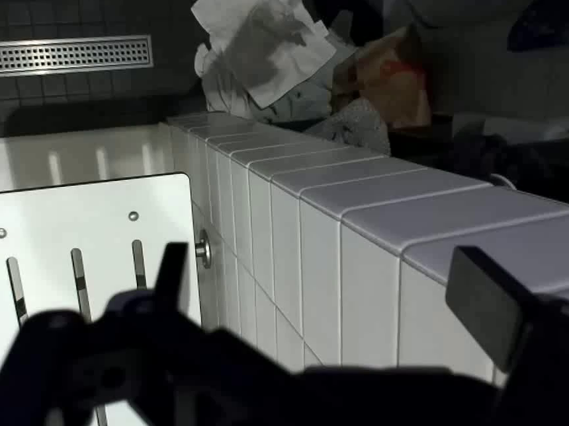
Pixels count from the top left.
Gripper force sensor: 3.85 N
Who's closer to the camera, the wall located at <319, 277> or the spot at pixel <403, 308>? Answer: spot at pixel <403, 308>
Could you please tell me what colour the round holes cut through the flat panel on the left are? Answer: The openings are long slots, not round holes.
Estimate how far from the lens the spot at pixel <506, 148> is. [centimetres] Leave out the unit. Answer: 64.9
What's the range from the camera to the spot at pixel <207, 204>? [centimetres] Leave out the unit. Answer: 80.3
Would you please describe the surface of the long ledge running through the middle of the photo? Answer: The ledge is covered in pale, glossy tiles with light grout lines between them.
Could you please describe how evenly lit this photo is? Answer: The lighting is uneven, with a bright area at the left and deep shadow along the top and right.
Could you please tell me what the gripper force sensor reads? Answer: The gripper force sensor reads 3.85 N.
